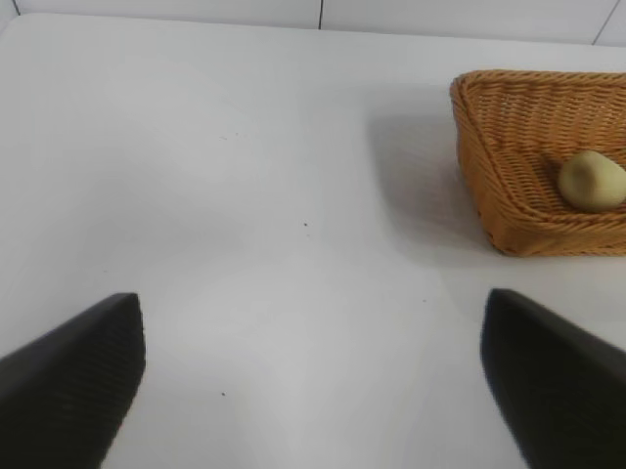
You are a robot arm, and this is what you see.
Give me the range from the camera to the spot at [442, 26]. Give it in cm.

I'd estimate 71.0 centimeters.

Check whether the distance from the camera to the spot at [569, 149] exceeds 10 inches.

yes

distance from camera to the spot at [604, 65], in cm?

68.8 centimeters from the camera.

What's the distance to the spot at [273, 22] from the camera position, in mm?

Maybe 692 millimeters.

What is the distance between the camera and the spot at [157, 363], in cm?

Estimated at 35.6 centimeters.

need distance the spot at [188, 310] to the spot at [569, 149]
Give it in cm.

roughly 42.5 centimeters

